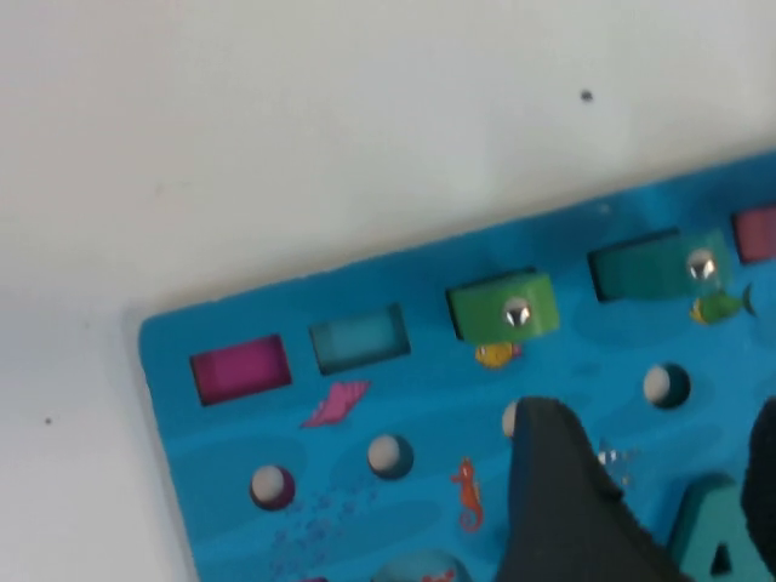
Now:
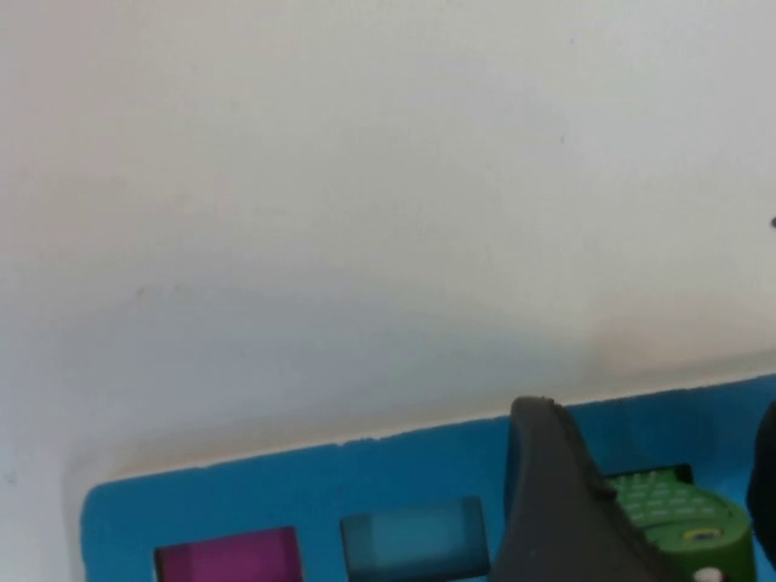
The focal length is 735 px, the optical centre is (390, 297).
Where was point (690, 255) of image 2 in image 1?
[534, 127]
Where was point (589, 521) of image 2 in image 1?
on the gripper
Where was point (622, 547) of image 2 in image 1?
on the gripper
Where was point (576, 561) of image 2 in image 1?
on the gripper
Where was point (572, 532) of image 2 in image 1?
on the gripper
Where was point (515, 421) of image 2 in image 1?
on the gripper
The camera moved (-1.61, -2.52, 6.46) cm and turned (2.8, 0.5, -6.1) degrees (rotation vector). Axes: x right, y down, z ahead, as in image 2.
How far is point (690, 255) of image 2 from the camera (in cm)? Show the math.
Match in image 1: (534, 127)
Lens distortion: small
Corrected for the turn = (534, 127) rotated by (-2.8, -0.5, 6.1) degrees = (541, 180)
Disparity in x = 541 − 690 = -149 px
Pixels from centre = 541 − 390 = 151 px
Depth = (focal length × move right − pixels from centre × move ahead) ÷ disparity = (735 × (-1.61) − 151 × 6.46) ÷ (-149) = (-1183.35 − 975.46) ÷ (-149) = -2158.81 ÷ (-149) = 14.5 cm
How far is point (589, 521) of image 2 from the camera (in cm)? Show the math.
Match in image 1: it moves with the camera, so can't triangulate
Depth ≈ 7.5 cm
